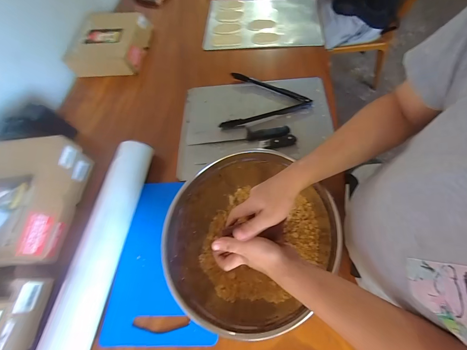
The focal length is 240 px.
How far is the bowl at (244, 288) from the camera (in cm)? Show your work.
Edges: (252, 150), (252, 341)
True span across the view ≈ 38.7 cm
Span in pixels = 341 - 150 = 191 px
Distance from the camera = focal length × true span / span in pixels = 240 × 38.7 / 191 = 48.6 cm
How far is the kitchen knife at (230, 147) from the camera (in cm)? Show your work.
Edges: (187, 156), (301, 143)
True span across the view ≈ 33.0 cm
Span in pixels = √((301 - 187)² + (156 - 143)²) = 115 px
Distance from the camera = focal length × true span / span in pixels = 240 × 33.0 / 115 = 68.9 cm
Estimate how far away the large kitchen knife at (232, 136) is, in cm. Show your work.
Edges: (189, 142), (285, 136)
True span across the view ≈ 28.6 cm
Span in pixels = √((285 - 189)² + (142 - 136)²) = 96 px
Distance from the camera = focal length × true span / span in pixels = 240 × 28.6 / 96 = 71.5 cm
